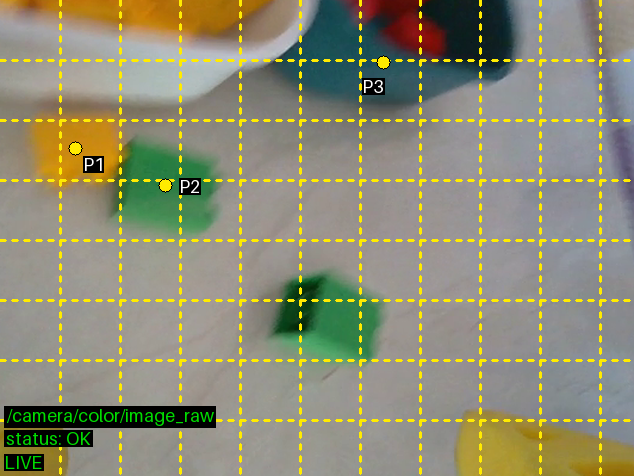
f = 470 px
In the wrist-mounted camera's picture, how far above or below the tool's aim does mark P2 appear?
1.5 cm up
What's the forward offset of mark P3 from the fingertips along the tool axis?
16.7 cm
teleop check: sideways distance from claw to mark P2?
3.9 cm to the left
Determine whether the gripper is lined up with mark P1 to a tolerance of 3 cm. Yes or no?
No
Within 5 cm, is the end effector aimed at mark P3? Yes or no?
No
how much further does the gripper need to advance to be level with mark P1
11.1 cm
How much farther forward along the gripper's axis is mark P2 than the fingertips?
12.1 cm
